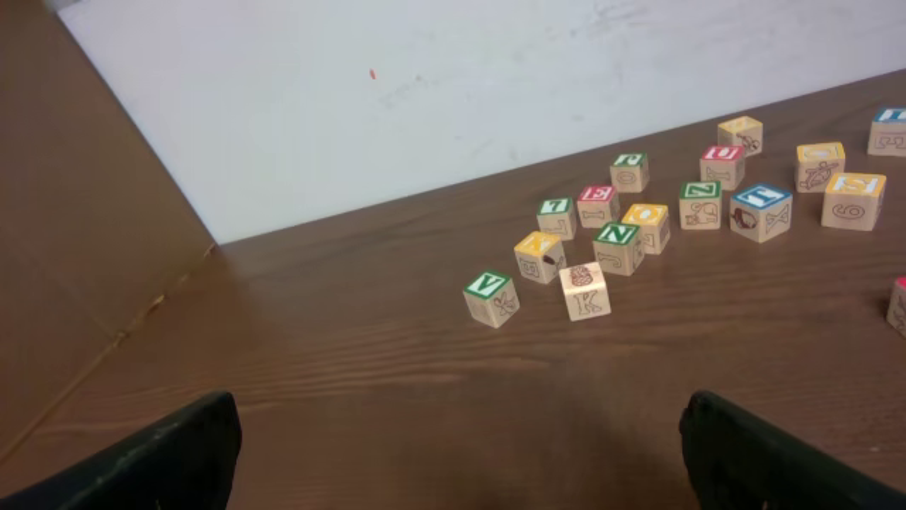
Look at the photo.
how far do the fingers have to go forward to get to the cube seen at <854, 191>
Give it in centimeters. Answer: 23.7 centimeters
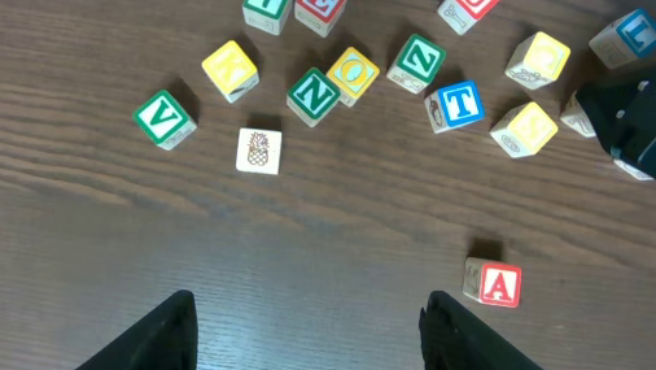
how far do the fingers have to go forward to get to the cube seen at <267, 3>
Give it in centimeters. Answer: 26.2 centimeters
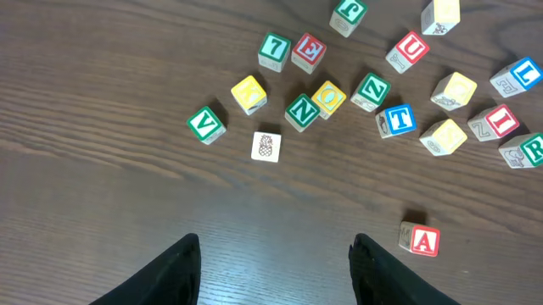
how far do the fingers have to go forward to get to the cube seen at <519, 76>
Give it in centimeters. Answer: 25.0 centimeters
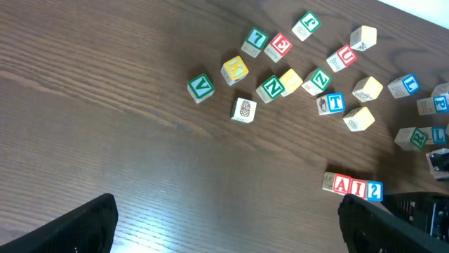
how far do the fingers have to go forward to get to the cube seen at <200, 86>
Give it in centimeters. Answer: 25.6 centimeters
